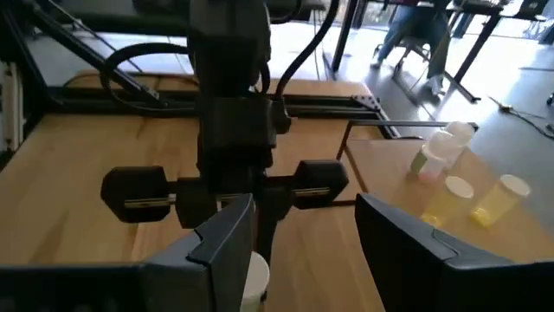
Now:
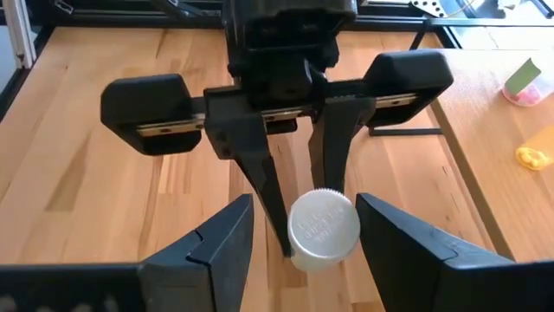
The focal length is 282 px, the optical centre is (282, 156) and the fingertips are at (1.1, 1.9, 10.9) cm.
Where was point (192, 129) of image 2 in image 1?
[164, 204]
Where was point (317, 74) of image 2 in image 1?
[258, 173]
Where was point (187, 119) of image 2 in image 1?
[162, 197]
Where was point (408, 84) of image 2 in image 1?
[319, 182]
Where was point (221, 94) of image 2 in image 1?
[189, 183]
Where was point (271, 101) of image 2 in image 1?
[223, 190]
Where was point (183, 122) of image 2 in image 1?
[158, 199]
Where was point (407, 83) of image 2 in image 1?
[318, 181]
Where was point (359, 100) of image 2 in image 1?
[286, 191]
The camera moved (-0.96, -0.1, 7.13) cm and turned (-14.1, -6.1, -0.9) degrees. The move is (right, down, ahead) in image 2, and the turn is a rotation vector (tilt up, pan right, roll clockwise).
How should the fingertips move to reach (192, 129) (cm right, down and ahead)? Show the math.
In image 1: (164, 204)
Lens distortion: small
With the camera's turn undone = (164, 204) rotated by (14.1, 6.1, 0.9) degrees = (199, 132)
Shift in x = 199 − 192 = 7 px, too small to triangulate
Depth ≈ 16.7 cm
Right of the camera = (x − centre x) × depth ÷ focal length = (192 − 282) × 16.7 ÷ 282 = -5.3 cm
Down from the camera = (y − centre y) × depth ÷ focal length = (129 − 156) × 16.7 ÷ 282 = -1.6 cm
Offset = (right, down, depth) − fingertips = (-5.3, -1.6, 16.7) − (1.1, 1.9, 10.9) = (-6.4, -3.5, 5.8) cm
Is that point where the fingertips would close? no
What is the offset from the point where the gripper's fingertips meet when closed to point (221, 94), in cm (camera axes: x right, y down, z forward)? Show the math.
In image 1: (189, 183)
Lens distortion: small
With the camera's turn undone = (189, 183) rotated by (14.1, 6.1, 0.9) degrees = (221, 112)
Shift in y = 112 − 94 = 18 px
Pixels from centre = 112 − 156 = -44 px
Depth = (focal length × move down − pixels from centre × move ahead) ÷ shift = (282 × (-0.1) − (-44) × 7.13) ÷ 18 = (-28.2 − (-313.72)) ÷ 18 = 285.52 ÷ 18 = 15.9 cm
Right of the camera = (x − centre x) × depth ÷ focal length = (221 − 282) × 15.9 ÷ 282 = -3.4 cm
Down from the camera = (y − centre y) × depth ÷ focal length = (94 − 156) × 15.9 ÷ 282 = -3.5 cm
Offset = (right, down, depth) − fingertips = (-3.4, -3.5, 15.9) − (1.1, 1.9, 10.9) = (-4.5, -5.4, 5.0) cm
Is that point where the fingertips would close? no
